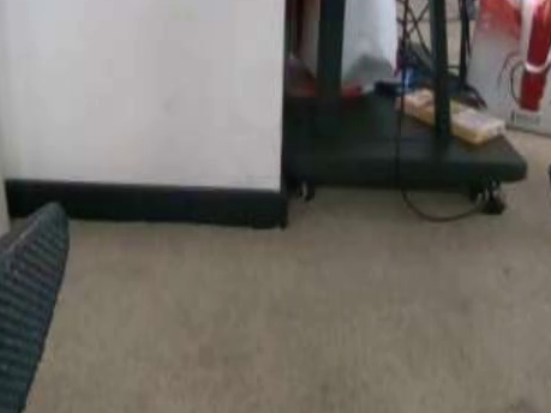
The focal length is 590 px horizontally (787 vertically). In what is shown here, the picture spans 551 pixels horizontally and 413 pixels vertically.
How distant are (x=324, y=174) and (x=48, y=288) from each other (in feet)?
2.82

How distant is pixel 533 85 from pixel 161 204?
2.755 feet

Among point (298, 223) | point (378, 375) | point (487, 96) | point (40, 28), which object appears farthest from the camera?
point (487, 96)

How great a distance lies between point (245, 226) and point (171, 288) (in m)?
0.17

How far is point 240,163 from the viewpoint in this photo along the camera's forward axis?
890 mm

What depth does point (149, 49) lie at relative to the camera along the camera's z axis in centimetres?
82.9

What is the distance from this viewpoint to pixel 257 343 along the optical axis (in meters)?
0.71

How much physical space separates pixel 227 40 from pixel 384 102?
423 mm

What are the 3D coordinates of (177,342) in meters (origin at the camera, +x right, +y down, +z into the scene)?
(-0.117, 0.122, 0.705)

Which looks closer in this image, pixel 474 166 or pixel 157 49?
pixel 157 49

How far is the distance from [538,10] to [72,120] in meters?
0.95

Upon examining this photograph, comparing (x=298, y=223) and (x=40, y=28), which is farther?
(x=298, y=223)

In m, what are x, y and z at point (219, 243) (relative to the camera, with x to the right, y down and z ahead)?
(-0.084, 0.041, 0.875)

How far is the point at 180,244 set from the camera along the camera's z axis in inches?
34.22

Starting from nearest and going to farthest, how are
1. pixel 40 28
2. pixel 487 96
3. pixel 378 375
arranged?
1. pixel 378 375
2. pixel 40 28
3. pixel 487 96

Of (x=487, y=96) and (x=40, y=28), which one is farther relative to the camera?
(x=487, y=96)

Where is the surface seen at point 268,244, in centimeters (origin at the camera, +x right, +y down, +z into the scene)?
(-1.1, 4.3, 88.4)

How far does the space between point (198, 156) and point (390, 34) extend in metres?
0.41

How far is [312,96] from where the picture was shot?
3.730 feet

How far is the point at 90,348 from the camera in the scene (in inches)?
26.99

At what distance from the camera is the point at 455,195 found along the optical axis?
1047 mm

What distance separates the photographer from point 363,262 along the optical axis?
2.812ft

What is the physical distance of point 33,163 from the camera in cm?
88.1
